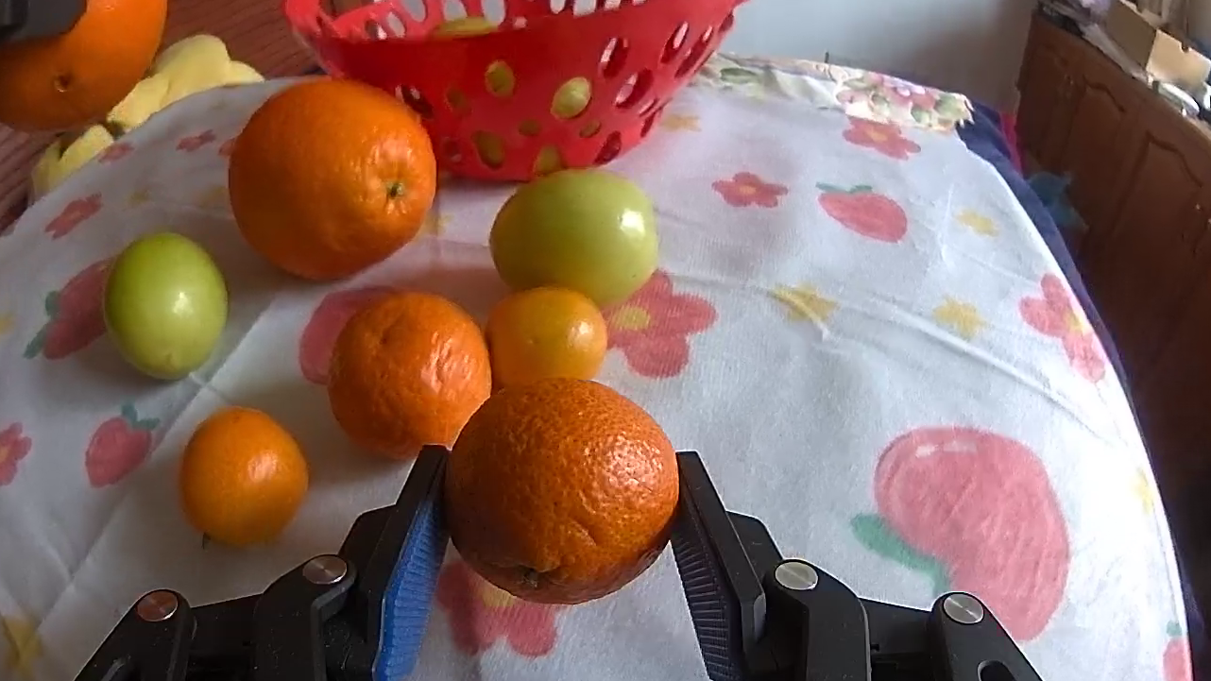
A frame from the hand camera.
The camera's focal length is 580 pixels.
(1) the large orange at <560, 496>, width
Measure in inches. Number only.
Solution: 1.6
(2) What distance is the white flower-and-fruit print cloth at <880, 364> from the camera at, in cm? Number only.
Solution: 18.2
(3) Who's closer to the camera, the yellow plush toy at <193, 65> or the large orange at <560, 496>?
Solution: large orange
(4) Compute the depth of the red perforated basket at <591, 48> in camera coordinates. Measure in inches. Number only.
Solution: 7.5
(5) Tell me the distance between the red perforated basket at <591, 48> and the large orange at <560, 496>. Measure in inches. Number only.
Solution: 6.2
